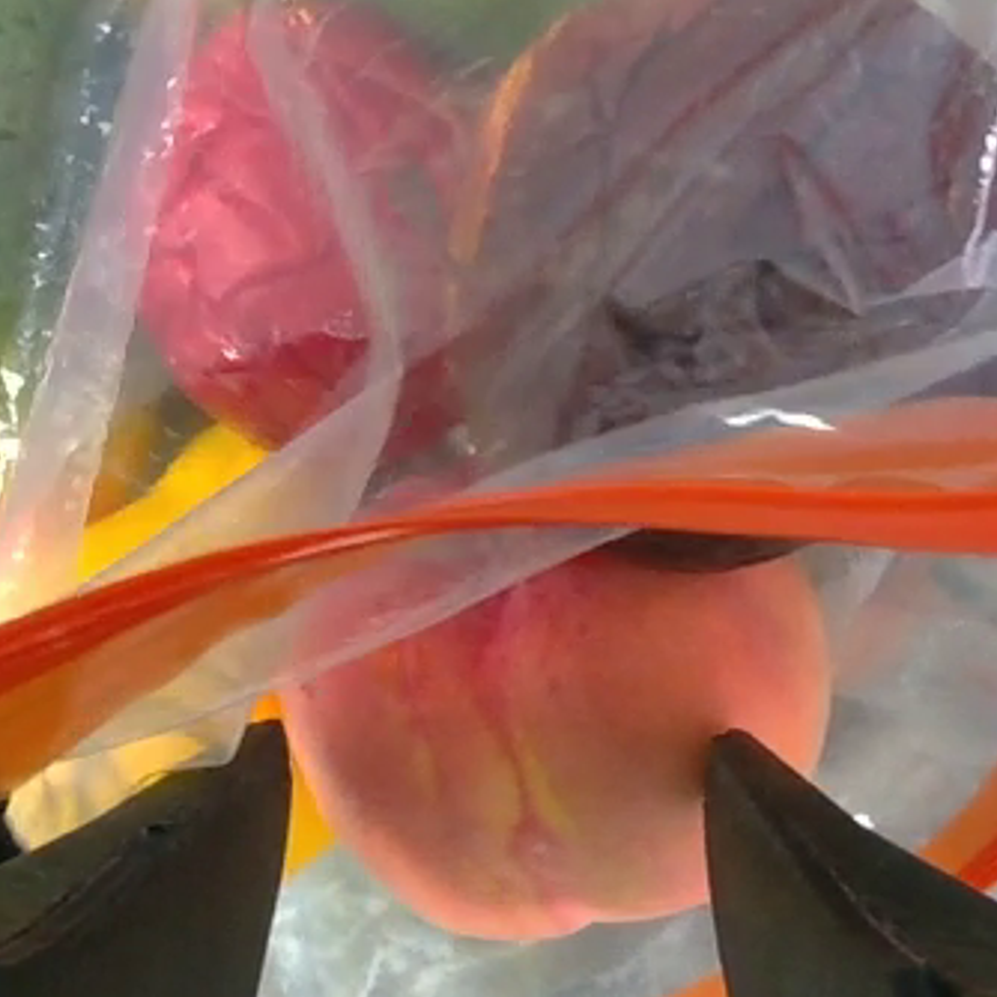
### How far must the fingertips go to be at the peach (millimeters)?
4

